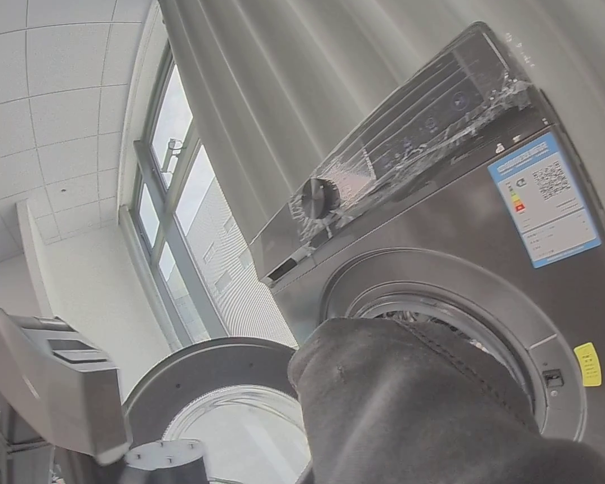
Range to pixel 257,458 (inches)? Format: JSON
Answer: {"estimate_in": 17.1}
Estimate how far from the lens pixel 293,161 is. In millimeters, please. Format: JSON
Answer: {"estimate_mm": 1049}
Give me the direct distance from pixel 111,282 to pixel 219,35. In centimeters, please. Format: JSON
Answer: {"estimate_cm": 353.0}
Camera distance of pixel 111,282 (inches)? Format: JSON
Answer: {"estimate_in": 142.6}
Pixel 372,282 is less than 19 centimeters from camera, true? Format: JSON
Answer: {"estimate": false}
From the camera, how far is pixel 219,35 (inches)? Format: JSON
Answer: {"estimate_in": 46.4}
